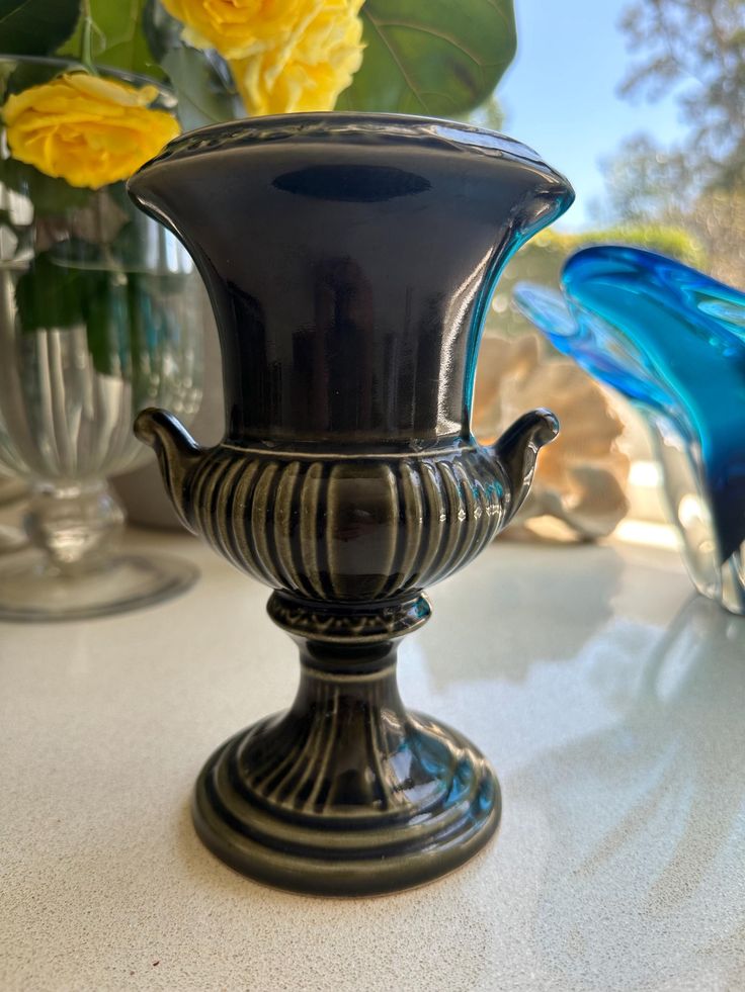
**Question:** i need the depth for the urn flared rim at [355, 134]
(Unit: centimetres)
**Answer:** 23.4 centimetres

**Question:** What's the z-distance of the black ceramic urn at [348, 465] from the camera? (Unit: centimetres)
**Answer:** 25.7 centimetres

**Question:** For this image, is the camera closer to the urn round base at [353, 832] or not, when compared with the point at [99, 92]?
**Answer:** yes

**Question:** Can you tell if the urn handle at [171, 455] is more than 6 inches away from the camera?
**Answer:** yes

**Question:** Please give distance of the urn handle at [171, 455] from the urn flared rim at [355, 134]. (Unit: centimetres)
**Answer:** 9.1 centimetres

